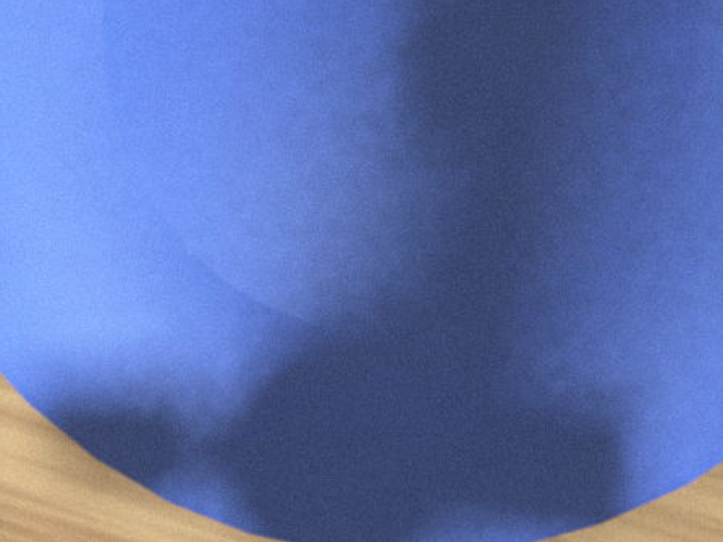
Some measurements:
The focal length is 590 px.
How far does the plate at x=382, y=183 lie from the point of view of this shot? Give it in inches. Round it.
Depth: 6 inches.
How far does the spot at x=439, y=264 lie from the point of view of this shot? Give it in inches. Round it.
Depth: 6 inches.
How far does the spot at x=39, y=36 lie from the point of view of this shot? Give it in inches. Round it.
Depth: 6 inches.
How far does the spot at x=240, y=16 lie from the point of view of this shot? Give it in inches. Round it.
Depth: 6 inches.
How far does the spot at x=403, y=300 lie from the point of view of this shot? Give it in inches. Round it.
Depth: 6 inches.
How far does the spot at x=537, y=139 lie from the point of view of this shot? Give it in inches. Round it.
Depth: 6 inches.
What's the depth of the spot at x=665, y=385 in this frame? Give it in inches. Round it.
The camera is 6 inches from the spot at x=665, y=385.
